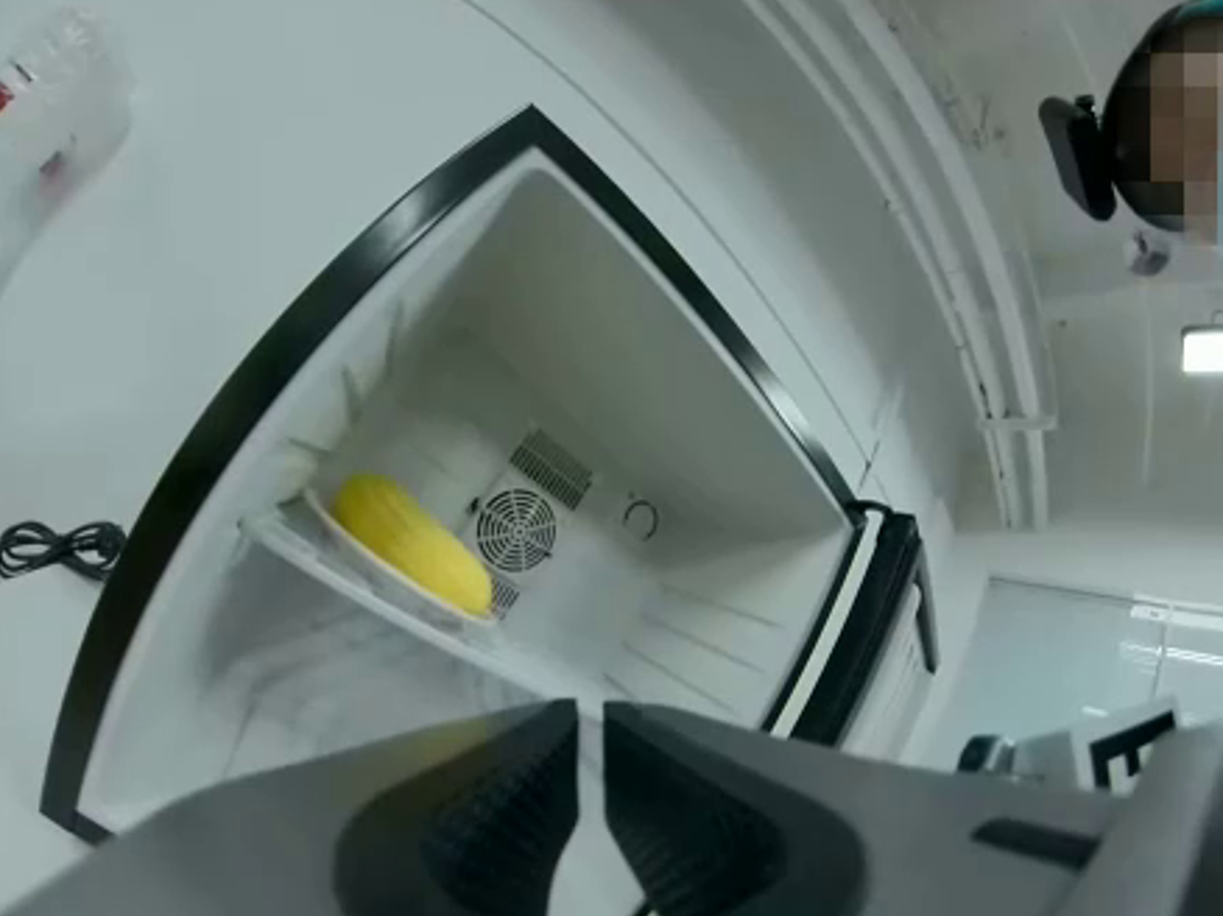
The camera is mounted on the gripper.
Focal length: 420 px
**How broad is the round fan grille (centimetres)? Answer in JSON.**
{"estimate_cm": 7.4}

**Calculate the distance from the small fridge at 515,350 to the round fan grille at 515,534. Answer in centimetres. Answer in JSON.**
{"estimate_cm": 17.3}

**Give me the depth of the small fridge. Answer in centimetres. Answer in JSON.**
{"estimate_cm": 36.9}

